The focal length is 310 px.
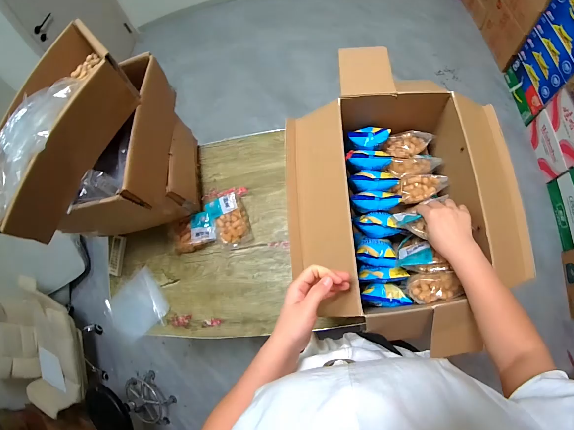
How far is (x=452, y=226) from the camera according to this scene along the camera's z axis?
1.450ft

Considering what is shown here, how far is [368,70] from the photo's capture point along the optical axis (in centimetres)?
55.4

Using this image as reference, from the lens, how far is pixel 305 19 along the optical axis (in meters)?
1.722

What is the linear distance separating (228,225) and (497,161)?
0.649m

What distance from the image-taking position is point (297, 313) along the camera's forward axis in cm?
38.3

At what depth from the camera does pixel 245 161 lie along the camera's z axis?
86.3 cm

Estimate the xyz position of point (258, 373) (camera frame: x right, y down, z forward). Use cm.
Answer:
(-5.0, 21.0, 36.8)

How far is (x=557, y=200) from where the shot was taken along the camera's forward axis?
1.155 m

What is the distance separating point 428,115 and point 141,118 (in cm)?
63.9

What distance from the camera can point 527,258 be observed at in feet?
1.464

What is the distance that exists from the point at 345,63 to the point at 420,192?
0.328 meters

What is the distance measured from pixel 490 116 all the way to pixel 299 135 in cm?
42.3

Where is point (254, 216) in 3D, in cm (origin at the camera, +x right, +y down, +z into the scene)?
(-8.8, 0.3, 81.9)

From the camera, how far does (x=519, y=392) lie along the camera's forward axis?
0.210m

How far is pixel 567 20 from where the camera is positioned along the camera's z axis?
747 millimetres

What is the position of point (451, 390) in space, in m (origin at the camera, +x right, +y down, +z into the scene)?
(0.146, 0.180, 0.232)

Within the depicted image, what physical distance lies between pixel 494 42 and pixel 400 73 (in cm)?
72.5

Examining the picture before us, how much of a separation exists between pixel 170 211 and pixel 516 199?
0.766m

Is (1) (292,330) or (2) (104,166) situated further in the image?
(2) (104,166)
